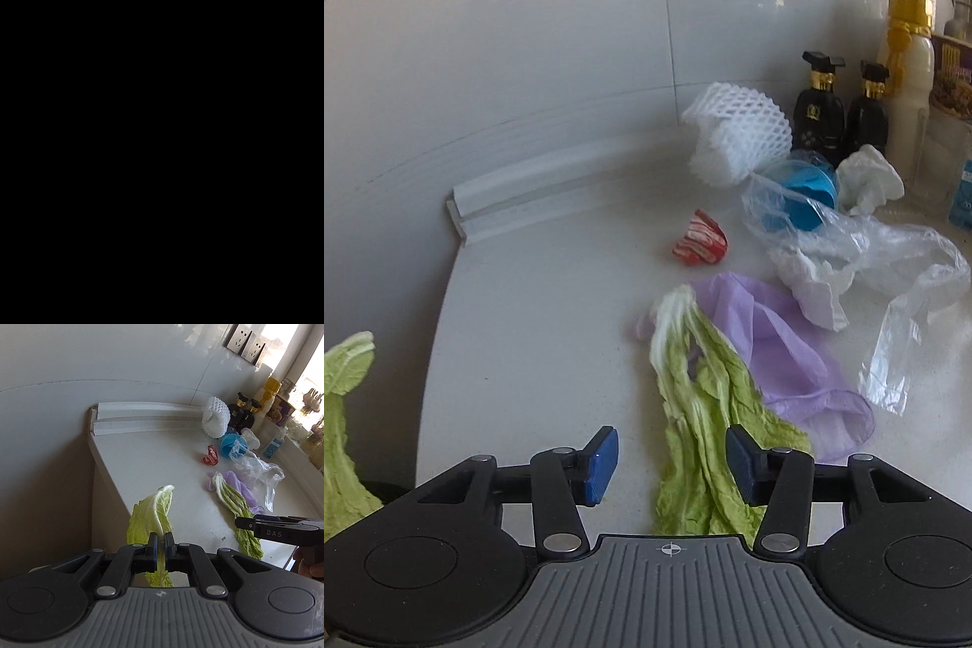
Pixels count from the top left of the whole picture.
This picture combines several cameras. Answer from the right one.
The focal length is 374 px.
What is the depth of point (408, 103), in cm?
24.3
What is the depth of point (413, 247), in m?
0.358
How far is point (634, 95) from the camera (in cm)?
31.7
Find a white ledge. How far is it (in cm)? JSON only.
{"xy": [512, 199], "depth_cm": 34.9}
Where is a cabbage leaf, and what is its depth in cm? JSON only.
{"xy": [702, 399], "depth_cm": 20.8}
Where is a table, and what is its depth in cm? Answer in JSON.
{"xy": [533, 320], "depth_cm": 27.5}
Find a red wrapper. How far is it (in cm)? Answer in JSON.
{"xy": [700, 245], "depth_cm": 28.8}
